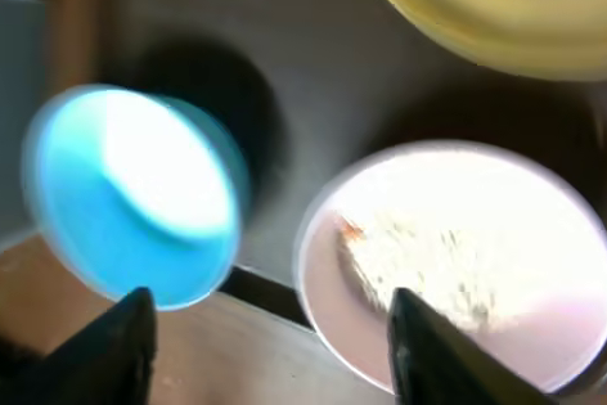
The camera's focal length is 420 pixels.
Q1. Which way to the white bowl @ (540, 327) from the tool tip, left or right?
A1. Right.

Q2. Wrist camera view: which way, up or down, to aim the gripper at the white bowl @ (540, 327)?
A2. Down.

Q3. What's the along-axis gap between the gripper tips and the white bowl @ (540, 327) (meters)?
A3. 0.062 m.

